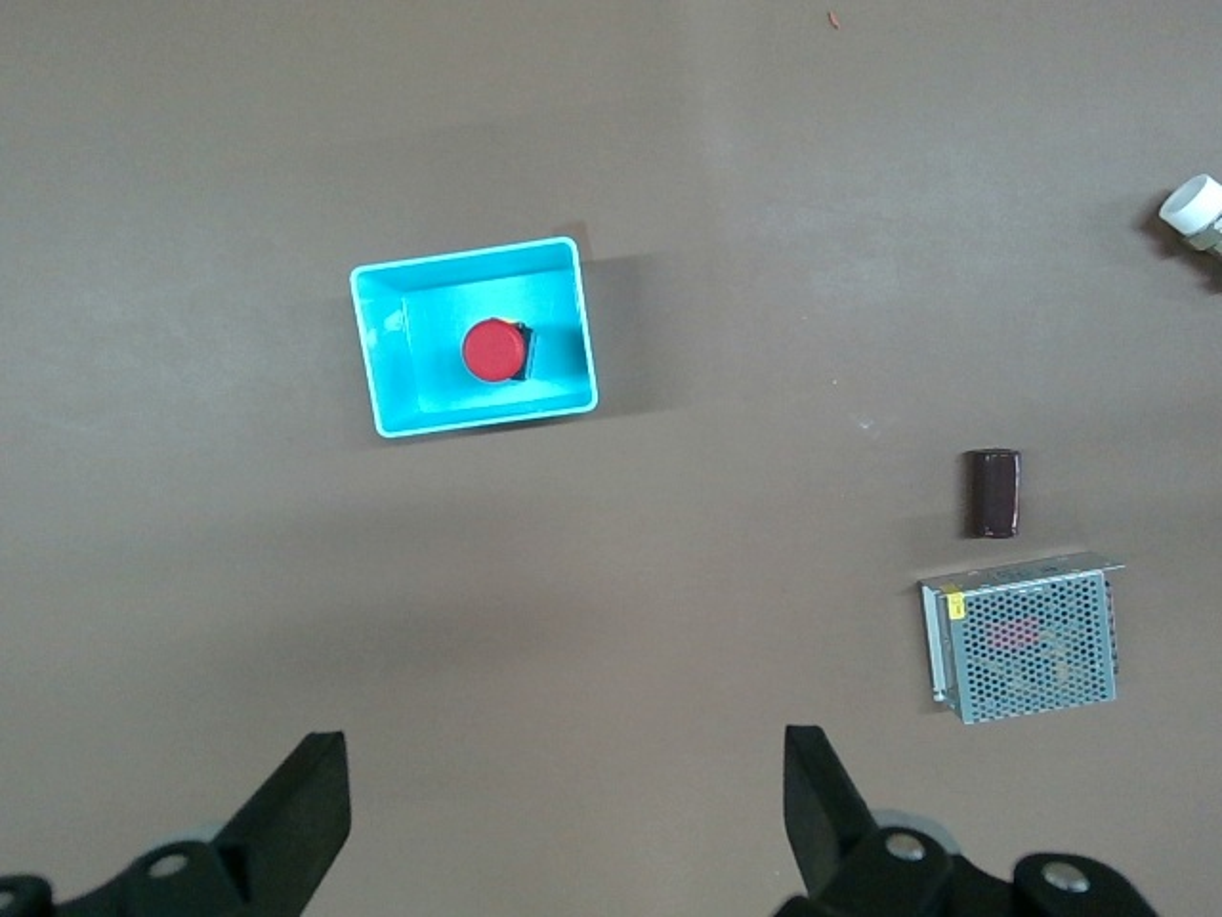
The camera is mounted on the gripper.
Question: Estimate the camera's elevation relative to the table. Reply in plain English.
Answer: The camera is 53.9 cm above the table.

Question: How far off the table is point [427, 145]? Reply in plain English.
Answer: Relative to the table, the height of point [427, 145] is 0.0 cm.

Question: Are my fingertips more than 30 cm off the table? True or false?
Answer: true

